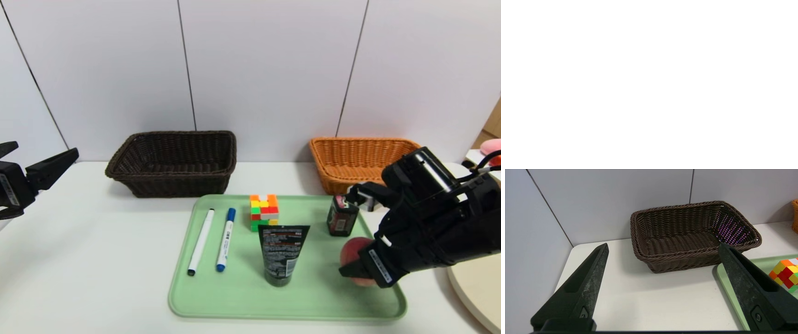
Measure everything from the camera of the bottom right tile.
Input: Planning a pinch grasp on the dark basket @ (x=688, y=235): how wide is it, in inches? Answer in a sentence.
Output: Width-wise, the dark basket @ (x=688, y=235) comes in at 7.5 in.
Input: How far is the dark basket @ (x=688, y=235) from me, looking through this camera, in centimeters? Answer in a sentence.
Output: The depth of the dark basket @ (x=688, y=235) is 49.0 cm.
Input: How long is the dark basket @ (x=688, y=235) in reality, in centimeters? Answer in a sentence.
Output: Tip to tip, the dark basket @ (x=688, y=235) measures about 29.7 cm.
